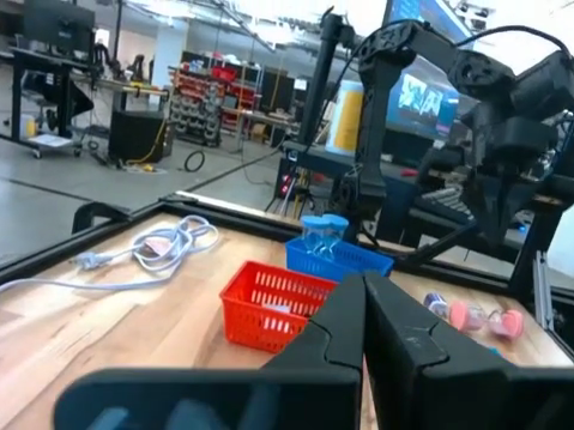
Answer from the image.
Measured point to point, the surface at (175,297) and the surface at (47,90) are 4.367 m apart.
The photo places the surface at (175,297) at a depth of 0.492 m.
The depth of the surface at (82,82) is 4.130 m.
Judging by eye, the surface at (47,90) is 4.031 m from the camera.
When the surface at (472,229) and the surface at (278,319) are compared by distance to the camera, the closer is the surface at (278,319).
Of the surface at (488,132) and the surface at (42,187), the one farther from the camera is the surface at (42,187).
